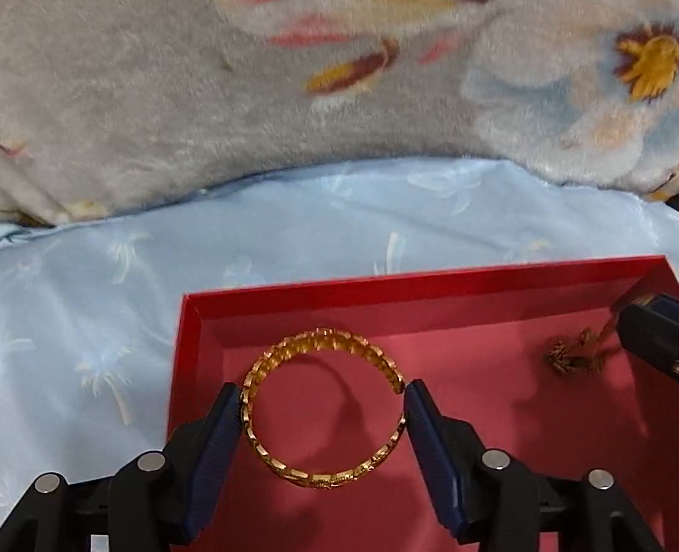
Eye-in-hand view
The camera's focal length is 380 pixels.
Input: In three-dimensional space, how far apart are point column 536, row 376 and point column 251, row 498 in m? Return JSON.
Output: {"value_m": 0.146}
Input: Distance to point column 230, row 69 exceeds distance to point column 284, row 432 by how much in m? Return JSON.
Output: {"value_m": 0.030}
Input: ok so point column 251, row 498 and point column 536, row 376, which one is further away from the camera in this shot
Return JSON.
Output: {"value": "point column 536, row 376"}
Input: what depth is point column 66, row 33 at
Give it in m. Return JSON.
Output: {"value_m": 0.137}
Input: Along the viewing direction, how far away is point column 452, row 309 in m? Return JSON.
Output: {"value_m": 0.164}
